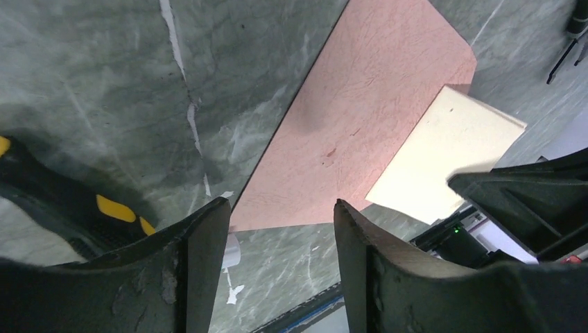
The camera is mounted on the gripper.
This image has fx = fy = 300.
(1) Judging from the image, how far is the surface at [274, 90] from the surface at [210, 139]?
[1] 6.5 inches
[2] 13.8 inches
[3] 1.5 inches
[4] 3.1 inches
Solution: 3
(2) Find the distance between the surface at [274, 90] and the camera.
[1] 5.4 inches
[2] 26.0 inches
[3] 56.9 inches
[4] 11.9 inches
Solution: 1
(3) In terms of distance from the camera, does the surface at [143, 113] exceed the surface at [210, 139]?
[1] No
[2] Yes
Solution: 1
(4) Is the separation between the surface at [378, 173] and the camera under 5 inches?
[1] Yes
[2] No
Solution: 2
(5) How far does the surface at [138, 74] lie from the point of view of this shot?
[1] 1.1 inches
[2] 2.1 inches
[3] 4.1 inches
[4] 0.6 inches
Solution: 3
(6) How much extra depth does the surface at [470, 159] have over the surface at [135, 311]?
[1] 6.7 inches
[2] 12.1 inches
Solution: 1
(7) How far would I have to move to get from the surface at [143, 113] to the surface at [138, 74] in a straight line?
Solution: 0.6 inches.
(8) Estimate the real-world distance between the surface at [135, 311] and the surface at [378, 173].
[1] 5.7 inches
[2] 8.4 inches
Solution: 2
